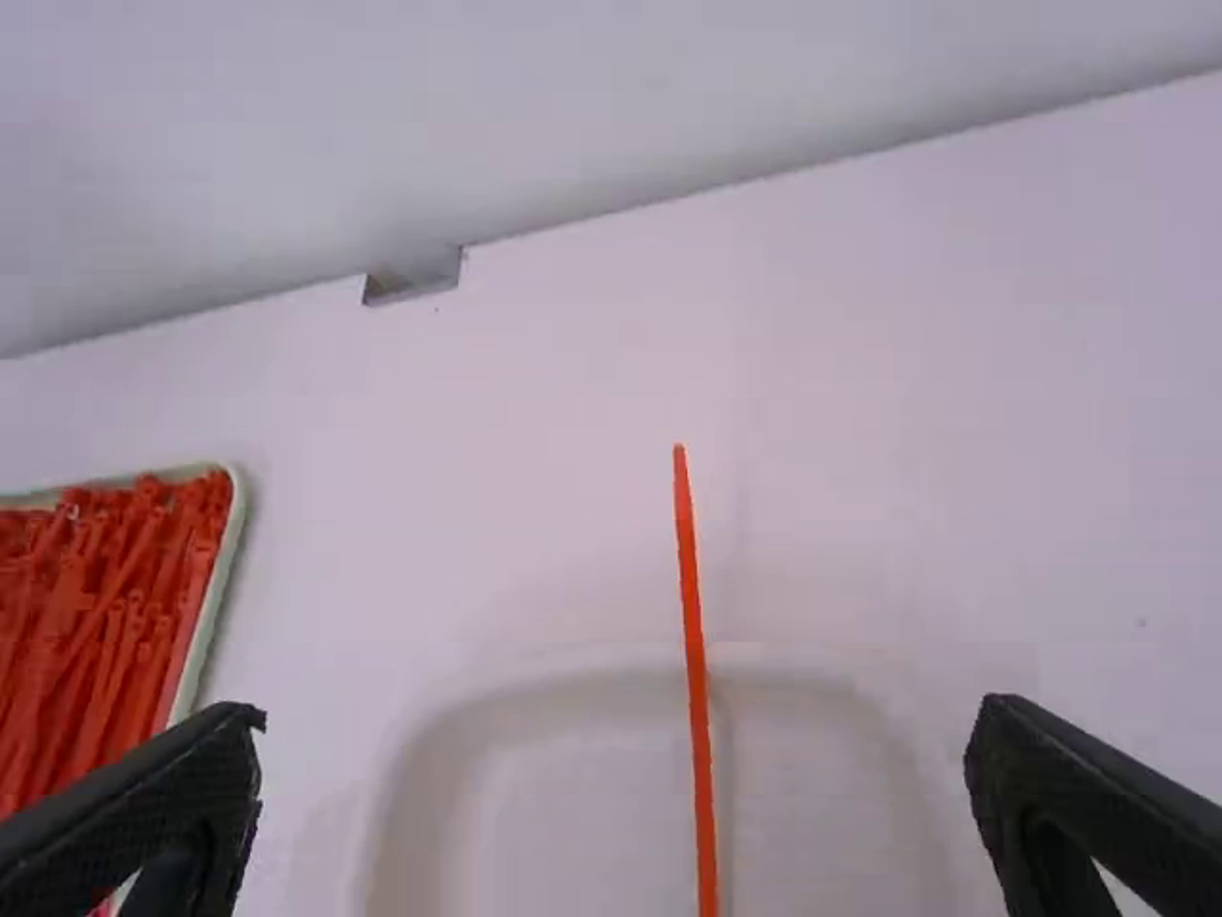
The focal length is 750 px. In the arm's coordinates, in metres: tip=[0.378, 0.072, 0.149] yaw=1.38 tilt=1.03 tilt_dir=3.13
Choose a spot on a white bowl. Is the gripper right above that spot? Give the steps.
White bowl: at (518, 782)
Where the gripper would land: (782, 852)
Offset right in the picture ≈ -0.096 m
Offset up in the picture ≈ 0.026 m
Picture right, in the arm's axes = (cos(yaw), sin(yaw)) = (cos(1.38), sin(1.38)) = (0.190, 0.982)
Picture up, in the arm's axes = (-sin(yaw), cos(yaw)) = (-0.982, 0.190)
Move = offset right · picture right + offset up · picture up = -0.096 · (0.190, 0.982) + 0.026 · (-0.982, 0.190) = (-0.044, -0.089) m
Goal = tip + move = (0.378, 0.072) + (-0.044, -0.089) = (0.334, -0.017) m
Length of the move = √((-0.044)² + (-0.089)²) = 0.099 m
Lined up (within 0.02 m)? 0.099 ≥ 0.02, so no
